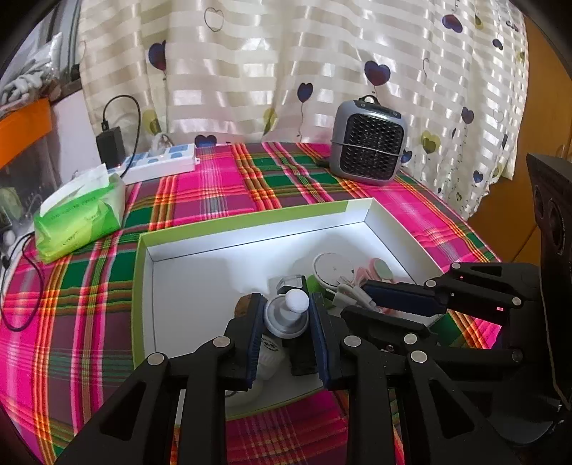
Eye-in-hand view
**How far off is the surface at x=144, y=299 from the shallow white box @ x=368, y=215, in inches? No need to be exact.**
10 inches

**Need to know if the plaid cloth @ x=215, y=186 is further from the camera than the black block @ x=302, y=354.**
yep

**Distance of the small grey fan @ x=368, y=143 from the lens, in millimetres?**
293 millimetres

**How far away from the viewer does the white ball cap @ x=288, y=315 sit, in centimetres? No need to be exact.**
11 centimetres

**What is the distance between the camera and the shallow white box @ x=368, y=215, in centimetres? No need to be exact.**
24 centimetres

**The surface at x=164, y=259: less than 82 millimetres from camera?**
nope

